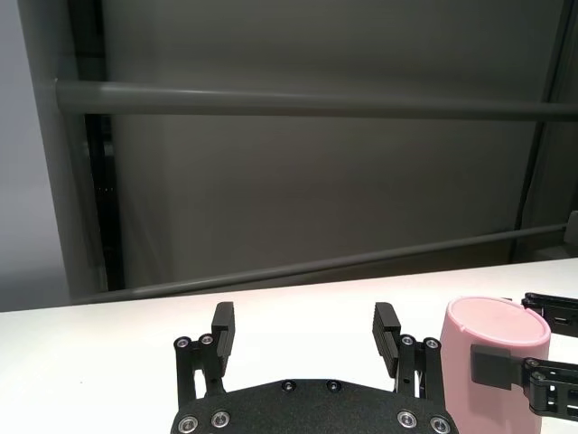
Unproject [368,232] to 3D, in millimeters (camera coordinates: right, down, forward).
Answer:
(238, 48, 1031)

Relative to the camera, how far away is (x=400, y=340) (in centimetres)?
14.0

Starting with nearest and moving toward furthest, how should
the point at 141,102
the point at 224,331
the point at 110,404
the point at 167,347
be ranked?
the point at 224,331 < the point at 110,404 < the point at 167,347 < the point at 141,102

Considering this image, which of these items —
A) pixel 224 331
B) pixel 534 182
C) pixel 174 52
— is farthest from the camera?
pixel 534 182

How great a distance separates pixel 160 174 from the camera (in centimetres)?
77.7

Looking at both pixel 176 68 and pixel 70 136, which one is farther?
pixel 176 68

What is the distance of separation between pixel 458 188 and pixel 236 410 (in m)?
1.160

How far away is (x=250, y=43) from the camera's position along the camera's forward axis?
773 mm

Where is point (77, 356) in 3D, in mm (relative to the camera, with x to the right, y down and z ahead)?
(-186, 125, 313)

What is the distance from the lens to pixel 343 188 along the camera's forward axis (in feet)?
3.132

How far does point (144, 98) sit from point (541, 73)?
118.2 centimetres

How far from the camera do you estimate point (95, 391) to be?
0.905 feet

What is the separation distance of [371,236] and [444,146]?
34.2cm

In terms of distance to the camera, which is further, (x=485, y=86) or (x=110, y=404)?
(x=485, y=86)

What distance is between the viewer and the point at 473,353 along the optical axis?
178mm

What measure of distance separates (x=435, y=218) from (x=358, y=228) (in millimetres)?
281

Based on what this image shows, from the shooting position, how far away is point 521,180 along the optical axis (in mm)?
1197

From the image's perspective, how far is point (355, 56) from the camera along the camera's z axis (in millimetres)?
864

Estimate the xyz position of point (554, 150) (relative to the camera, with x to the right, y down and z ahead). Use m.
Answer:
(0.918, -0.225, 1.196)

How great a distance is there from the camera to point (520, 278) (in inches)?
19.51

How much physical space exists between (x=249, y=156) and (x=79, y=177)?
1.198ft

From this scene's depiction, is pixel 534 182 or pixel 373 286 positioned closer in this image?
pixel 373 286

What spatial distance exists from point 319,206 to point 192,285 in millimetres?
409
